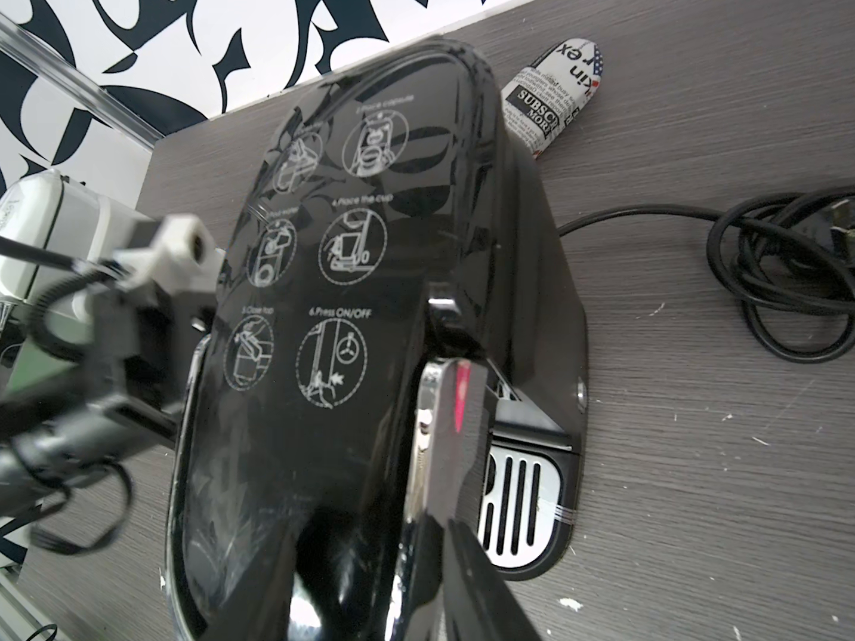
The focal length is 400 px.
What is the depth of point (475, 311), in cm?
9.7
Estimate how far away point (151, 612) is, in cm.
43.2
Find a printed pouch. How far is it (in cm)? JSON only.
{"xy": [559, 92], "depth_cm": 30.9}
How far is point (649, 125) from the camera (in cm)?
30.4
